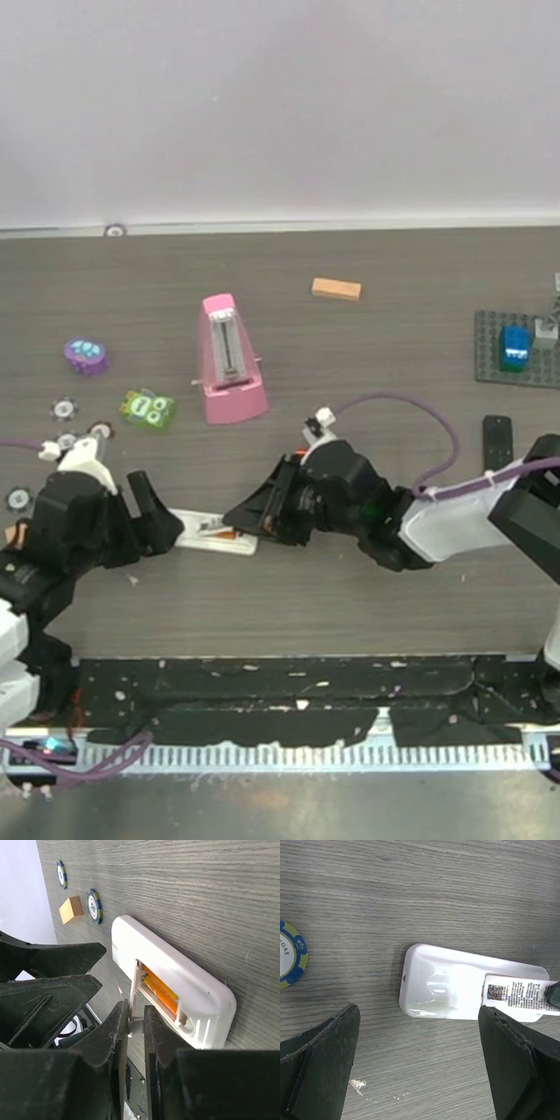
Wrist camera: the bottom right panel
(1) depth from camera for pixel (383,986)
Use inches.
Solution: 6.7
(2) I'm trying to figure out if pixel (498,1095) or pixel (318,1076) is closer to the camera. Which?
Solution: pixel (318,1076)
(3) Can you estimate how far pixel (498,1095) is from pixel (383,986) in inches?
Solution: 3.7
